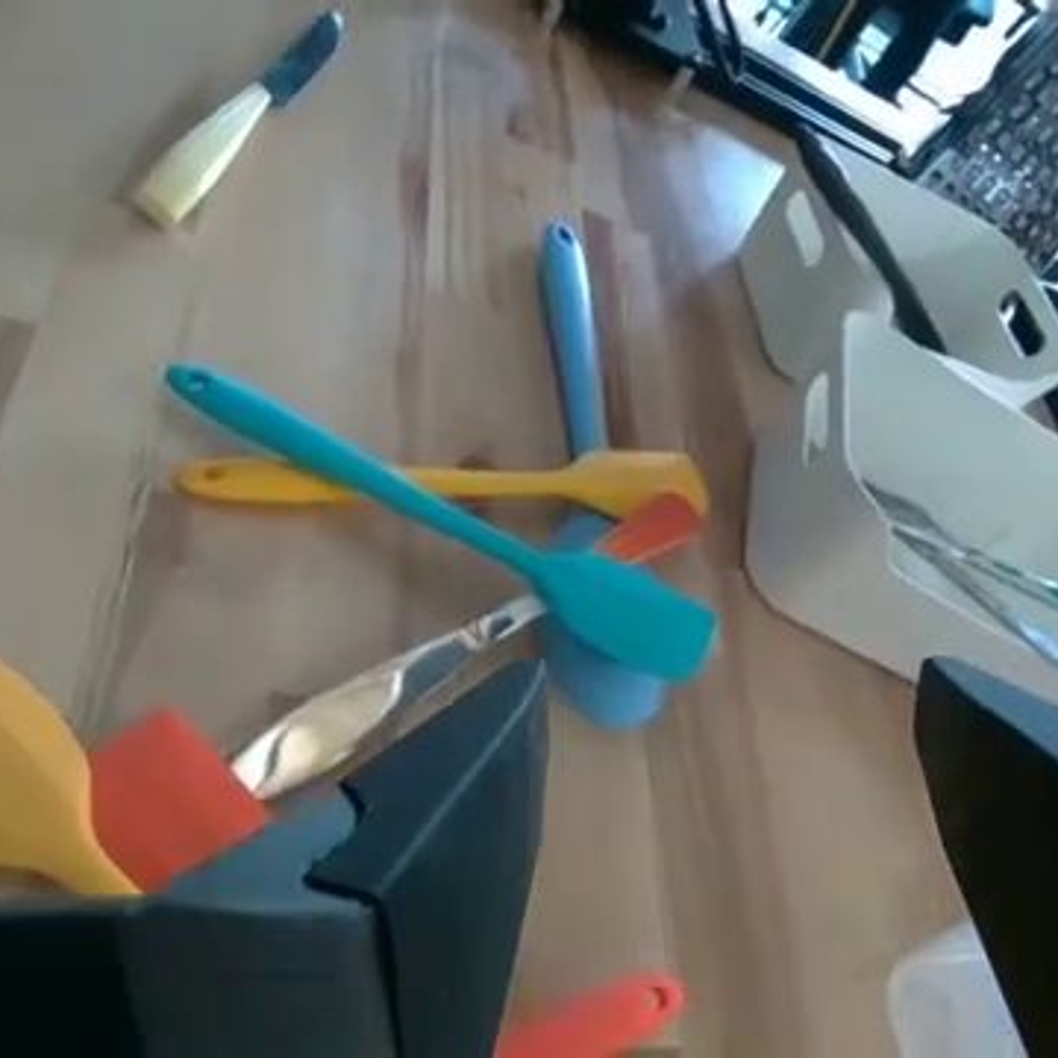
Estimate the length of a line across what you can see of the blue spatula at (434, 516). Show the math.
Real span ≈ 20.5 cm
Edge pixels: (169, 384), (705, 652)
Span in pixels = √((705 − 169)² + (652 − 384)²) = 599 px
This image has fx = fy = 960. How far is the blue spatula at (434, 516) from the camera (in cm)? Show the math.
Depth = focal length × real span / span in pixels = 960 × 20.5 / 599 = 32.9 cm
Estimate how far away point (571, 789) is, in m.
0.324
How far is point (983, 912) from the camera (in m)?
0.091
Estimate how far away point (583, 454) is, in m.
0.413
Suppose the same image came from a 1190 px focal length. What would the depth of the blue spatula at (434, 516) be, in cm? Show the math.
Depth = focal length × real span / span in pixels = 1190 × 20.5 / 599 = 40.7 cm
